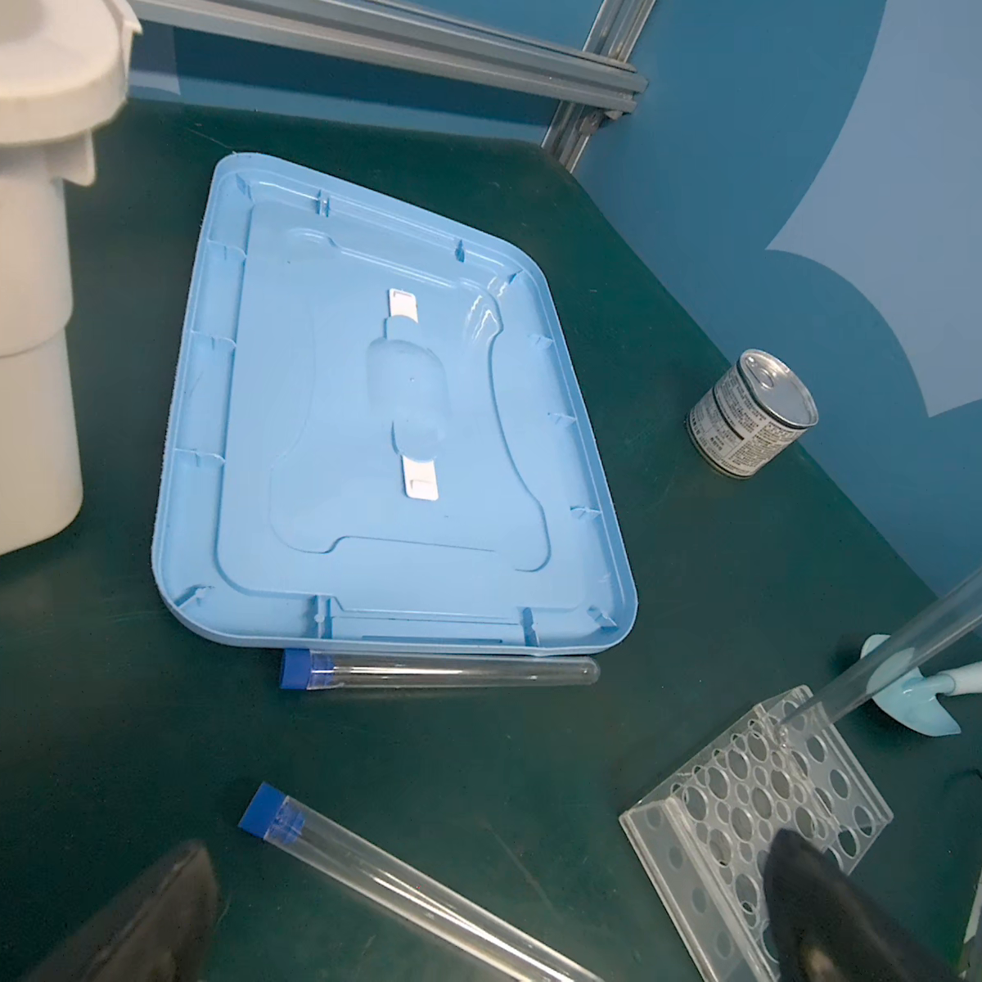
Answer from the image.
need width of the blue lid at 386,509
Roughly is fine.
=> 0.25 m
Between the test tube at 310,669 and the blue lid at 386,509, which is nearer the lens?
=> the test tube
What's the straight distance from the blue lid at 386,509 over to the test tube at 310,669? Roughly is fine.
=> 0.09 m
